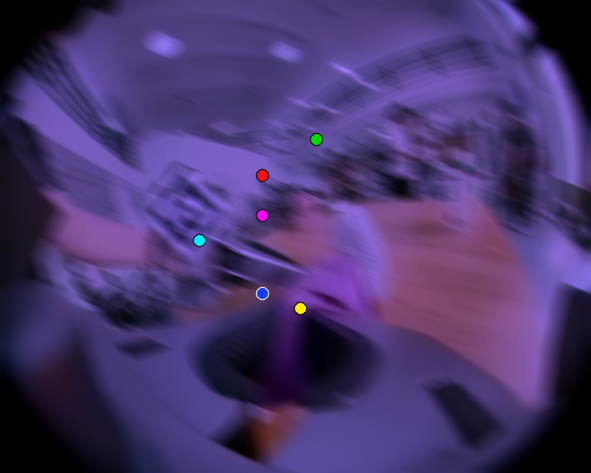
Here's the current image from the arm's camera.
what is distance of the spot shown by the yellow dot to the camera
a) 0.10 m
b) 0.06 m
a

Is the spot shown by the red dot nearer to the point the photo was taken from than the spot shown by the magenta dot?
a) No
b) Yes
a

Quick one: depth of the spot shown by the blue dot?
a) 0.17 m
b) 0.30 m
b

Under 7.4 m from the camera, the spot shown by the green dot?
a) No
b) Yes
b

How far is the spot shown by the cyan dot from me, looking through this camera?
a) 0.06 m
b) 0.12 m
b

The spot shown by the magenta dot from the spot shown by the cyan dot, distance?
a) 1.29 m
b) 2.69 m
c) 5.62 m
b

